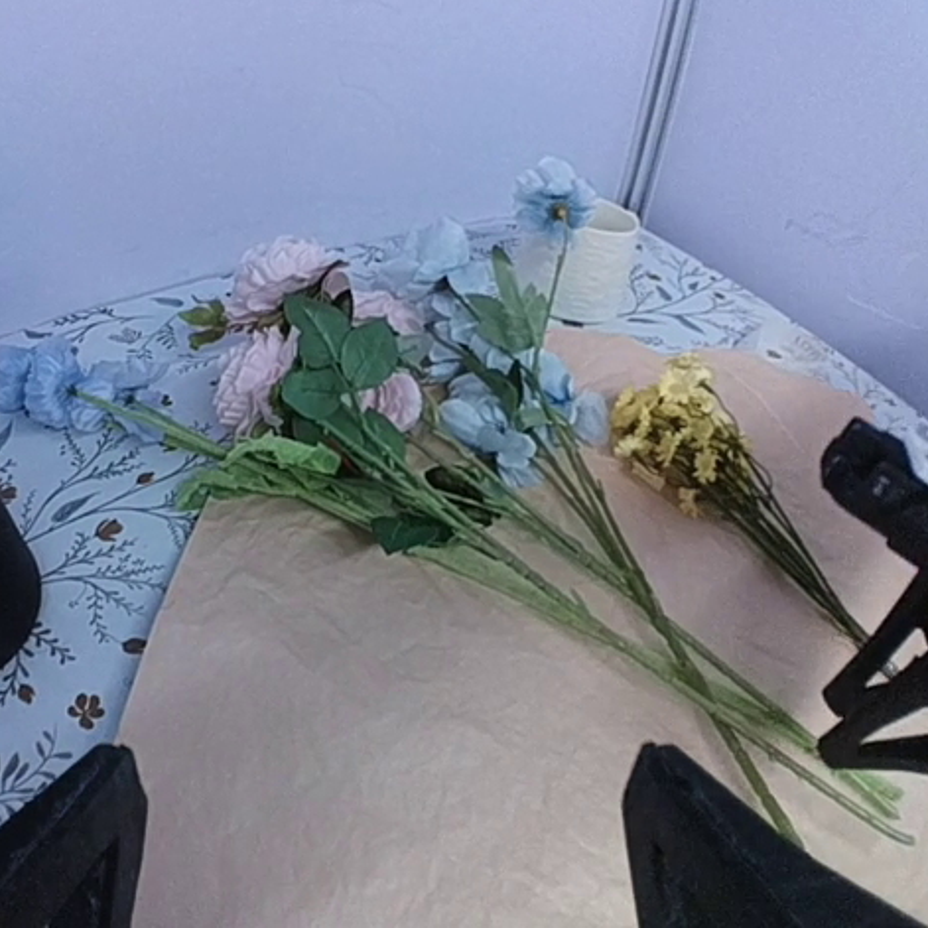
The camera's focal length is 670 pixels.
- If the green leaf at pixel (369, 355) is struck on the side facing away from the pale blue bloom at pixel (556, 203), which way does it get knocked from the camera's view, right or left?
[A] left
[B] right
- B
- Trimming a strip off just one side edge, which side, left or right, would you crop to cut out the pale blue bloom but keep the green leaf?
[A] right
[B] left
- A
